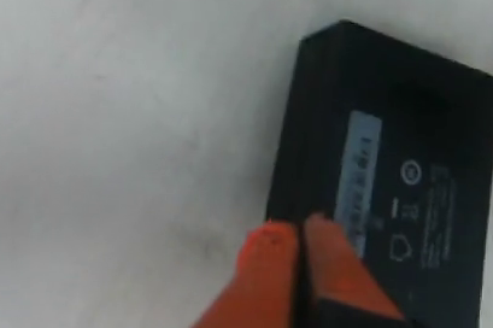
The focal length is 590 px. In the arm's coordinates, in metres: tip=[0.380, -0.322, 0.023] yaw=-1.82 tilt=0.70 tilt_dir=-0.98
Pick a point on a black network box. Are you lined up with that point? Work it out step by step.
Black network box: pixel (387, 147)
Going straight down, the gripper lands at: (254, 247)
Error right in the picture ≈ 0.021 m
Error up in the picture ≈ 0.023 m
Picture right, in the arm's axes = (cos(yaw), sin(yaw)) = (cos(-1.82), sin(-1.82)) = (-0.247, -0.969)
Picture up, in the arm's axes = (-sin(yaw), cos(yaw)) = (0.969, -0.247)
Move = error right × picture right + error up × picture up = 0.021 × (-0.247, -0.969) + 0.023 × (0.969, -0.247) = (0.017, -0.026) m
Target = tip + move = (0.380, -0.322) + (0.017, -0.026) = (0.397, -0.348) m
Distance to move = √(0.017² + (-0.026)²) = 0.031 m
Lined up (within 0.02 m)? 0.031 ≥ 0.02, so no
